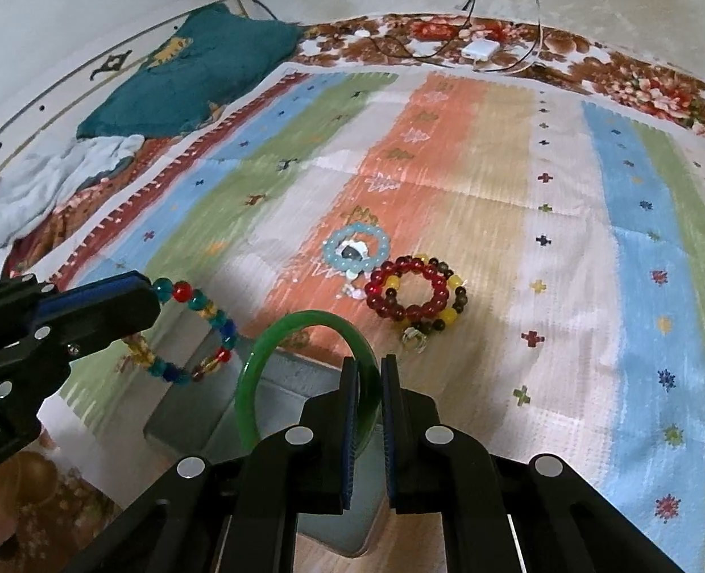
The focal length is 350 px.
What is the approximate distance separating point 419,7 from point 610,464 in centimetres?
114.9

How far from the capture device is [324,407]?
9.3 cm

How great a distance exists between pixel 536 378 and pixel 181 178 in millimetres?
546

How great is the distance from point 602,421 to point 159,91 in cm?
92.6

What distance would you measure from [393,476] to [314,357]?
20.4cm

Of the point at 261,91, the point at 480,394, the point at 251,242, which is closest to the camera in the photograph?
the point at 480,394

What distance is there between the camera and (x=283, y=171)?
0.446m

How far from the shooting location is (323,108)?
0.572 meters

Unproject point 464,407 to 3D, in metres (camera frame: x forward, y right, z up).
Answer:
(0.224, 0.077, -0.084)

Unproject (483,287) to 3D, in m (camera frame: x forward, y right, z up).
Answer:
(0.289, 0.113, -0.001)

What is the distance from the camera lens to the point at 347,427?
0.274 ft

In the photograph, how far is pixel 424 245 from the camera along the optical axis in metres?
0.329

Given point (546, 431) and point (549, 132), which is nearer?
point (546, 431)

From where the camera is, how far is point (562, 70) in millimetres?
587

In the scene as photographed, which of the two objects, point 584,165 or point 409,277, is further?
point 584,165

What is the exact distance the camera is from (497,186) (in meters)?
0.373

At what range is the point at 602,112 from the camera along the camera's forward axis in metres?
0.483
